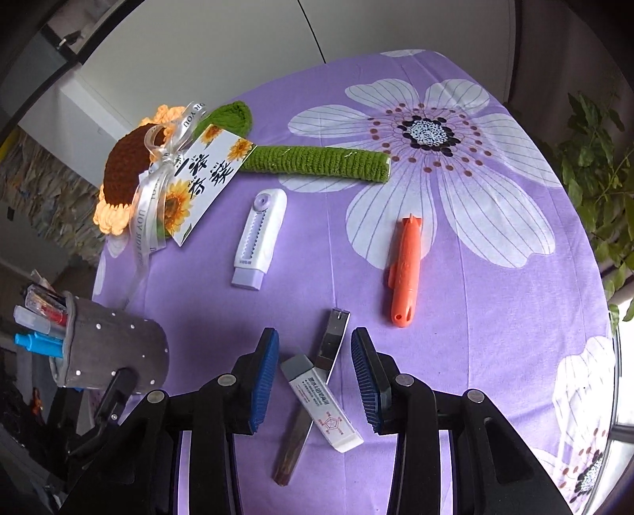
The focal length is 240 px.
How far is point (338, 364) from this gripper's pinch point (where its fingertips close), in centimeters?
2.1

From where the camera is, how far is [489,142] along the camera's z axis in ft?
0.475

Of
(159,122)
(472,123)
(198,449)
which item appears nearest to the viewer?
(198,449)

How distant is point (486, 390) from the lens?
98mm

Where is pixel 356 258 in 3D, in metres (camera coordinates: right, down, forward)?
(0.026, -0.008, 0.150)

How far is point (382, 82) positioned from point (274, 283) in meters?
0.246

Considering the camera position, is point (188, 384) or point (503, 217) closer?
point (503, 217)

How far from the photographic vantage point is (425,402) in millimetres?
64

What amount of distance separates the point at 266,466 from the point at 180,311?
140 millimetres

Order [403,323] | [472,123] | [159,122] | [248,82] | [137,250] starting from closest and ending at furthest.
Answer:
[403,323] → [472,123] → [137,250] → [159,122] → [248,82]

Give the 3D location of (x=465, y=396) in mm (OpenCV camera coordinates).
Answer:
(52, 43, 64)

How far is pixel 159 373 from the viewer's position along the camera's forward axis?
6.20 inches

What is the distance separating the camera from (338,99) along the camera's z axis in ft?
0.703

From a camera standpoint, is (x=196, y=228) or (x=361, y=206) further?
(x=196, y=228)

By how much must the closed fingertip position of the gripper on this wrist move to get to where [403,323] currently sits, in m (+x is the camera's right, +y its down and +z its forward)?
(0.045, -0.009, -0.010)

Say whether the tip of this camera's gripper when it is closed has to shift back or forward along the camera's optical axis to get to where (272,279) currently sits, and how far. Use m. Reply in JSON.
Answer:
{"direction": "forward", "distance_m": 0.035}

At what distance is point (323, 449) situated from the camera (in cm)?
11.5

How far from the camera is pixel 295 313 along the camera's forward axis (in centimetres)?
15.0

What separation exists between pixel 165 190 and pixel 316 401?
0.208m

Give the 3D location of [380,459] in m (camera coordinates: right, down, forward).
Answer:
(0.037, 0.105, 0.103)

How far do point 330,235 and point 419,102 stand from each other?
167 millimetres

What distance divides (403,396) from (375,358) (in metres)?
0.022

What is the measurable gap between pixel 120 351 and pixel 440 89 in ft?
1.216

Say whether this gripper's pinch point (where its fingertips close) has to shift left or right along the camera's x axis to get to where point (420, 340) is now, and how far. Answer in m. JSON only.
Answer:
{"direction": "right", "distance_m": 0.057}

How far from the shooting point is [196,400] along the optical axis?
65 mm

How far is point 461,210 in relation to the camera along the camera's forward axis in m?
0.137

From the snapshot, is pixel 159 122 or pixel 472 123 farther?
pixel 159 122
